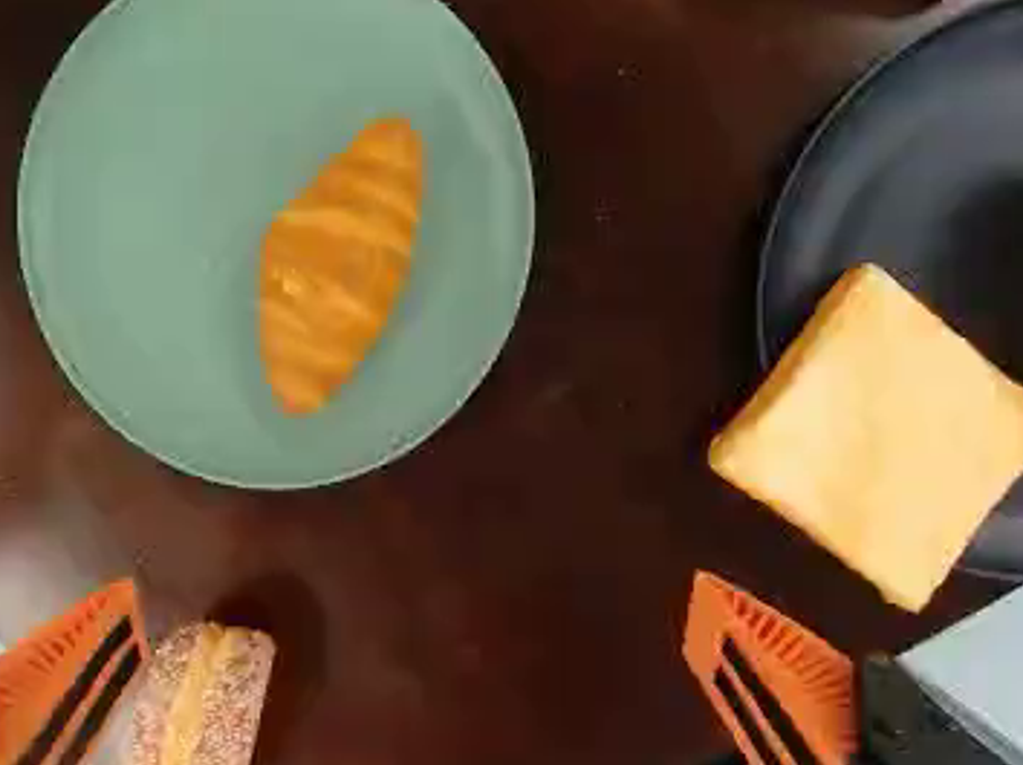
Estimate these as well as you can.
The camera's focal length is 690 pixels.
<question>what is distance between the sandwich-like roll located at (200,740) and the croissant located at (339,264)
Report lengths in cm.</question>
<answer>approximately 23.1 cm</answer>
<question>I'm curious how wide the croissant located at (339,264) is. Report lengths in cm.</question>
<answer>approximately 6.5 cm</answer>
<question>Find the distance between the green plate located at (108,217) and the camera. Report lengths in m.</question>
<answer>approximately 0.343 m</answer>
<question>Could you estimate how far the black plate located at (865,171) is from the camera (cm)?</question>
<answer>approximately 30.3 cm</answer>
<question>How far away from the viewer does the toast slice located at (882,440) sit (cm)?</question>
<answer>approximately 29.4 cm</answer>
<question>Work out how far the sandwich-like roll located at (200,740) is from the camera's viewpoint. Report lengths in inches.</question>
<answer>approximately 12.9 in</answer>
